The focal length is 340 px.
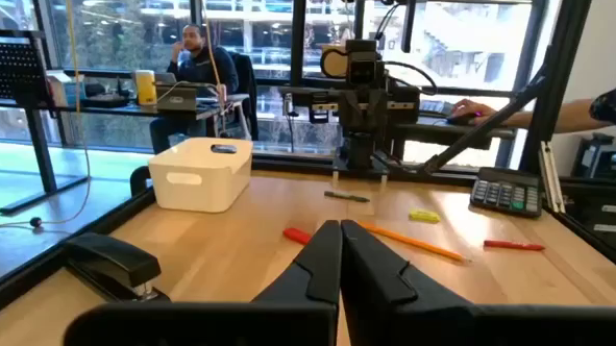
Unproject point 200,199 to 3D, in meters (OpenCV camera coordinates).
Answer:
(-0.175, 0.044, 0.552)

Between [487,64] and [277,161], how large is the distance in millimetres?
3270

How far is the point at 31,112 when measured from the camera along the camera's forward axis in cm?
242.3

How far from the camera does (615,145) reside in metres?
2.989

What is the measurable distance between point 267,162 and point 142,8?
3332 mm

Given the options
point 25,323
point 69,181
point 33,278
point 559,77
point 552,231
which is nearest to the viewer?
point 25,323

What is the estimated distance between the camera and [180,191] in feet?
1.807

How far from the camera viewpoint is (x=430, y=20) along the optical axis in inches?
127.74

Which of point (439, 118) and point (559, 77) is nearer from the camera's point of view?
point (559, 77)

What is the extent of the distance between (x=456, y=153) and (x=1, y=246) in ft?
8.133

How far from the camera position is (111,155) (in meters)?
3.630

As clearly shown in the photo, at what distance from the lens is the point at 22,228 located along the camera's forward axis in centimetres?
215.7

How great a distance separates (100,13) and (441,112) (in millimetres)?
3562

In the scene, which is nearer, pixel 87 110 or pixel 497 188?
pixel 497 188

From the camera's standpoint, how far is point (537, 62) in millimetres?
3070

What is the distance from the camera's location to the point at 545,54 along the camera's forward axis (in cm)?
65.4

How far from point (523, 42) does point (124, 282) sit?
389.3 centimetres

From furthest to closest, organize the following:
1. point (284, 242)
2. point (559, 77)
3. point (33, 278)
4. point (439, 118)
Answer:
point (439, 118) → point (559, 77) → point (284, 242) → point (33, 278)

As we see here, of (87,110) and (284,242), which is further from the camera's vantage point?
(87,110)

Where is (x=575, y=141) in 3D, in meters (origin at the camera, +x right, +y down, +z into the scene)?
(2.579, -0.306, 3.199)

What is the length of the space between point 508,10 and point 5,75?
3921 mm

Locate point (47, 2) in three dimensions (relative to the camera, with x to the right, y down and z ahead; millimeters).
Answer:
(-2571, -1681, 3342)

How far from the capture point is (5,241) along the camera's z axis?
78.79 inches
